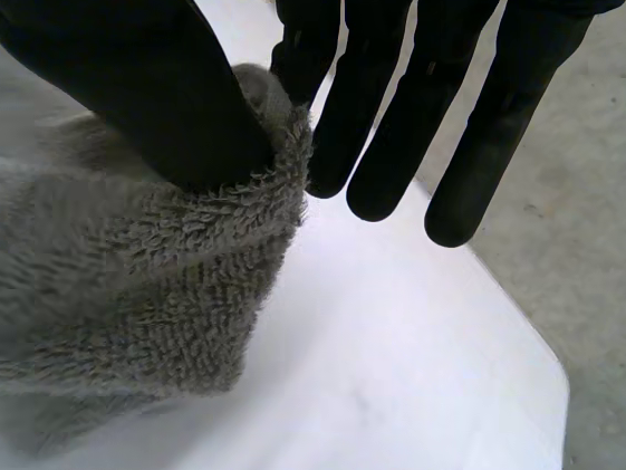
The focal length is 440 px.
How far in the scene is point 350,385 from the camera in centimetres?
36.9

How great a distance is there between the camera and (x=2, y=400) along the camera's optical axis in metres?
0.225

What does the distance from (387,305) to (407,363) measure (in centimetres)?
6.2

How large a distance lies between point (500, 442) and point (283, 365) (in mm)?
269

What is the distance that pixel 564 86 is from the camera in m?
0.547

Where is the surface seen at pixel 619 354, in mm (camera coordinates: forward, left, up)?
(613, -434, -169)

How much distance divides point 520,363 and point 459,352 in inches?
5.31

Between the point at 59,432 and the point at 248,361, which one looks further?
the point at 248,361

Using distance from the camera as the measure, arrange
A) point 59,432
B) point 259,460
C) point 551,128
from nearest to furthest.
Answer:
1. point 59,432
2. point 259,460
3. point 551,128

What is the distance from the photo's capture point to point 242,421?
0.295 metres

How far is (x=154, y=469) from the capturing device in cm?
24.8

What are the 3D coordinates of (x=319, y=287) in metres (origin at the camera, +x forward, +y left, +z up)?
(0.411, -0.006, -0.049)

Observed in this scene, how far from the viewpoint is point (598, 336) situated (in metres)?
0.621

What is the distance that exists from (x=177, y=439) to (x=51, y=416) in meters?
0.071

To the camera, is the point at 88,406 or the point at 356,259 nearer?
the point at 88,406

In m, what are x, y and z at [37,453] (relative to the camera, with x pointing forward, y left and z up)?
(0.221, 0.139, -0.110)

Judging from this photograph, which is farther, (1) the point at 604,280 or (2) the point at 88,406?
(1) the point at 604,280

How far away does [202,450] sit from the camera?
26.9 cm

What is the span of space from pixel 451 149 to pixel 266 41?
1.025ft

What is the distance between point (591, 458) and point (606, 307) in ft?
0.866

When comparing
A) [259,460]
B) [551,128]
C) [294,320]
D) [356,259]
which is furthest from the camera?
[551,128]

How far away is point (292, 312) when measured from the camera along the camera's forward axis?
0.374m

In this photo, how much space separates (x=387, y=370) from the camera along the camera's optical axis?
40.6 cm
